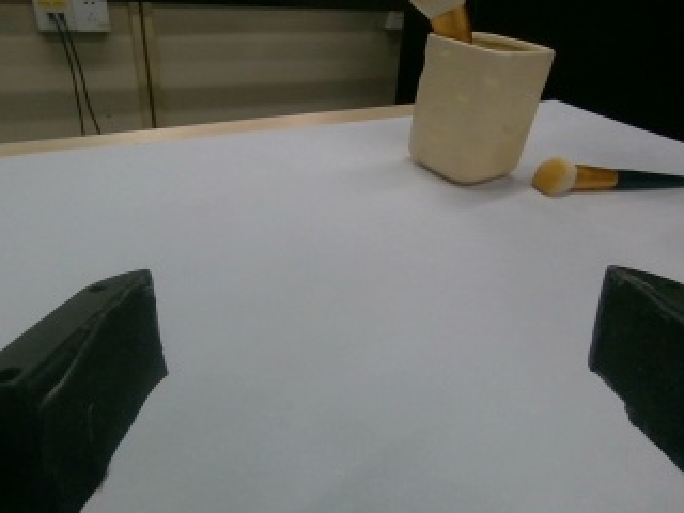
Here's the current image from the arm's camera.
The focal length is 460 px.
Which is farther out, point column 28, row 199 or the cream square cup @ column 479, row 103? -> The cream square cup @ column 479, row 103 is deeper.
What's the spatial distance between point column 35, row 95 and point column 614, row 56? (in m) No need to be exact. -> They're about 1.42 metres apart.
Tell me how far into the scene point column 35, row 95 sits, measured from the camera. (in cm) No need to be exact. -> 122 centimetres or so.
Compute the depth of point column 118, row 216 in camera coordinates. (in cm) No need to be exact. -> It's roughly 30 centimetres from the lens.
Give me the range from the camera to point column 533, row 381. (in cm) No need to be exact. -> 22 centimetres.
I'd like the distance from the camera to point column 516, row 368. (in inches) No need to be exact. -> It's roughly 9 inches from the lens.
